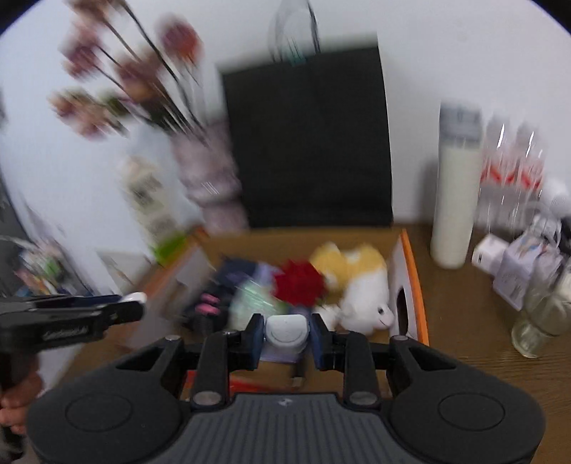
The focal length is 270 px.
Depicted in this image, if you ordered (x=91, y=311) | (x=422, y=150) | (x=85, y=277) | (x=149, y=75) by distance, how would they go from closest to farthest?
(x=91, y=311) < (x=149, y=75) < (x=422, y=150) < (x=85, y=277)

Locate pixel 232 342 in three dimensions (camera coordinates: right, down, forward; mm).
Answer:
(-21, 33, 98)

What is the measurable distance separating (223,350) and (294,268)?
0.22 meters

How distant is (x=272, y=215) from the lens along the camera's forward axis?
463 millimetres

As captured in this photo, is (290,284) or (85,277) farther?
(85,277)

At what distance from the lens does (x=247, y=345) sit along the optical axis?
9.7 cm

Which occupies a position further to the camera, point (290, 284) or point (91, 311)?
point (290, 284)

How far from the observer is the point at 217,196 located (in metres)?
0.47

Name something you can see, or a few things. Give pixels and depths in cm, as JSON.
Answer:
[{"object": "red flower", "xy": [298, 283], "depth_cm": 29.0}]

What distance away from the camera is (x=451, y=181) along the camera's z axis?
0.29 m

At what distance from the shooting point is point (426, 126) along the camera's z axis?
0.38 meters

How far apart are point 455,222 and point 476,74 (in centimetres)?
27.2

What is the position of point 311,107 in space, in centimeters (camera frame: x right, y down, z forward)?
(3.3, -21.1, 33.2)

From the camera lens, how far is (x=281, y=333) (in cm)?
12.5

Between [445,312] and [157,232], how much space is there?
1.651 ft

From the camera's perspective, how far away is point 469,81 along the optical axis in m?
0.29

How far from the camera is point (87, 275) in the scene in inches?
51.39

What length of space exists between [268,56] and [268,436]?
16.74 inches
